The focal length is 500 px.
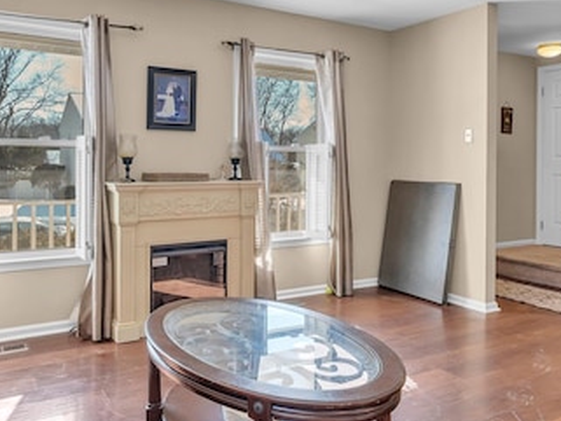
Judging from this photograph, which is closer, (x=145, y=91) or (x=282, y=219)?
(x=145, y=91)

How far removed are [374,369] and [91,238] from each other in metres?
2.34

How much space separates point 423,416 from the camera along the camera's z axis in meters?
2.50

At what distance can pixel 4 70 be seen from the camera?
3.15 meters

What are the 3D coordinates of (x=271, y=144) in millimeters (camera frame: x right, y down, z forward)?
(-91, -610, 4459)

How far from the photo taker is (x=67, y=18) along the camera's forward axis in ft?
10.6

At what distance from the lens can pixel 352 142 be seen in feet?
15.8

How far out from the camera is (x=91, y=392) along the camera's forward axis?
8.51ft

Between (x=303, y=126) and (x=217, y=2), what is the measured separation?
1374mm

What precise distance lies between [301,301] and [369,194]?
128 cm

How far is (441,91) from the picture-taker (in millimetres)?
4524

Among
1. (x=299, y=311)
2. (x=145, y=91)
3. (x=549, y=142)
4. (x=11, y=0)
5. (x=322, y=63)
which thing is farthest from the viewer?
(x=549, y=142)

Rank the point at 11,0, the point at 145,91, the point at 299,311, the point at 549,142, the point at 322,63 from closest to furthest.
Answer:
the point at 299,311 → the point at 11,0 → the point at 145,91 → the point at 322,63 → the point at 549,142

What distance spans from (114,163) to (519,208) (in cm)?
483

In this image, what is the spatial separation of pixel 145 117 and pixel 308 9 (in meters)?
1.72

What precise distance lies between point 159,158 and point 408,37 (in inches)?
107

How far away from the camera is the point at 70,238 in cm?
354

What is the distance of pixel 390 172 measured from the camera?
5.06 metres

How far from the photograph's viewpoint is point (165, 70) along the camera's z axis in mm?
3647

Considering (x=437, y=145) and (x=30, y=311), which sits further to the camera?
(x=437, y=145)

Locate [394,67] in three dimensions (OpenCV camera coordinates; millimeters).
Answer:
(1117, -1443, 4969)

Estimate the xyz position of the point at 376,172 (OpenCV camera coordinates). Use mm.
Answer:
(930, -399, 5009)

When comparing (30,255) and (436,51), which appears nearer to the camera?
(30,255)
